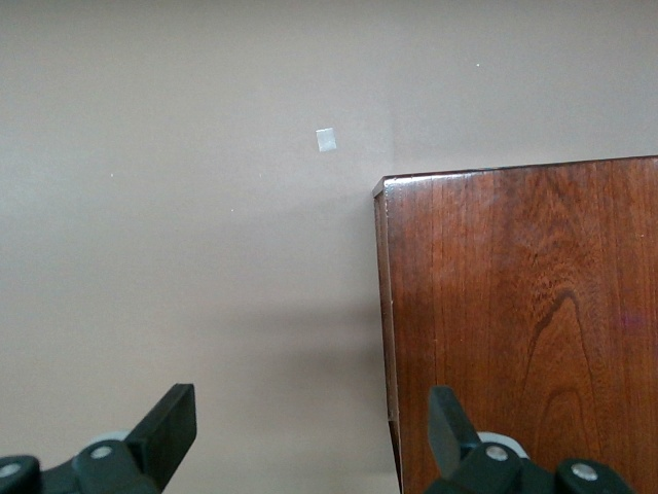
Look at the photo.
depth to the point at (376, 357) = 57.6 centimetres.
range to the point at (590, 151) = 53.9 centimetres.
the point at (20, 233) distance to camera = 58.4 centimetres.
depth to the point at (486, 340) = 35.9 centimetres.
